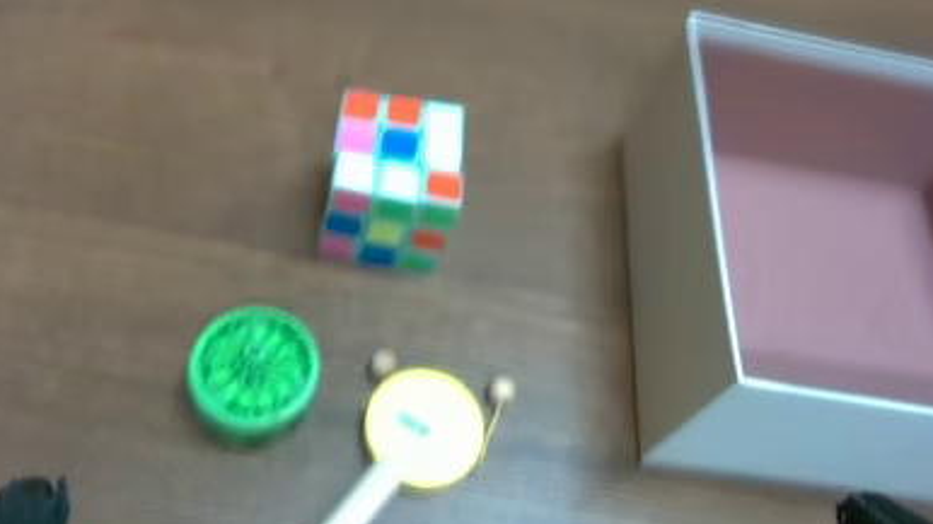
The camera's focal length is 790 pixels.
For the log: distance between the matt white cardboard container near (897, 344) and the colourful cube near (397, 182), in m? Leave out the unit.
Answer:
0.275
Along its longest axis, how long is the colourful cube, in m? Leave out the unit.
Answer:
0.079
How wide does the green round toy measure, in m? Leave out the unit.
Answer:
0.052
